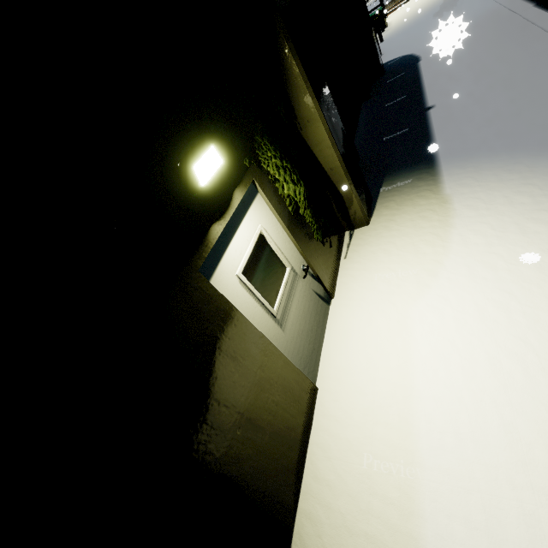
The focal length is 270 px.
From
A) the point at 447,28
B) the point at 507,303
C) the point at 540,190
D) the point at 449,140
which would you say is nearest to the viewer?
the point at 447,28

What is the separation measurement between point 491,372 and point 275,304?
2353mm

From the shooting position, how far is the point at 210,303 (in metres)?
2.40

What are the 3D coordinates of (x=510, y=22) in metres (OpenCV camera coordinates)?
(7.16, -7.60, 8.28)

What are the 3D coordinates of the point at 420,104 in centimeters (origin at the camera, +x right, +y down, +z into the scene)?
(420, -486, 783)

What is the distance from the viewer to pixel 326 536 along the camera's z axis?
2619 millimetres

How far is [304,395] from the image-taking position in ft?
11.1

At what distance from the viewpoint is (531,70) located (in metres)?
6.01

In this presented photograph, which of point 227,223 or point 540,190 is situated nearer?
point 227,223

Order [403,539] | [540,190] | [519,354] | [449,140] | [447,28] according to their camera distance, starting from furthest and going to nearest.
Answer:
[449,140], [540,190], [519,354], [403,539], [447,28]

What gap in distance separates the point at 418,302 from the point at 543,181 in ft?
8.50

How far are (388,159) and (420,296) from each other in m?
4.35

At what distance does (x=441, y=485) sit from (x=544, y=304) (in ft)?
7.08

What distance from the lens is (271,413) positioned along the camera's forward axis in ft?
9.22

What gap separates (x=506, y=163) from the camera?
459cm

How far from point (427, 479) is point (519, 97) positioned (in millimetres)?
7267

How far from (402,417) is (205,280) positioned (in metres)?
2.53

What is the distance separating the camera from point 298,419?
318 cm

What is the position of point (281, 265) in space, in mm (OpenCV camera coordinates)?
(95, -117, 3576)

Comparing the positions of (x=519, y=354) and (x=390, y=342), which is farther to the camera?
(x=390, y=342)

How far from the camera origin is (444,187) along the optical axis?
196 inches

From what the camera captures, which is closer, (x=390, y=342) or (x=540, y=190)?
(x=390, y=342)

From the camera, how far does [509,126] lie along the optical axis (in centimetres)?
517
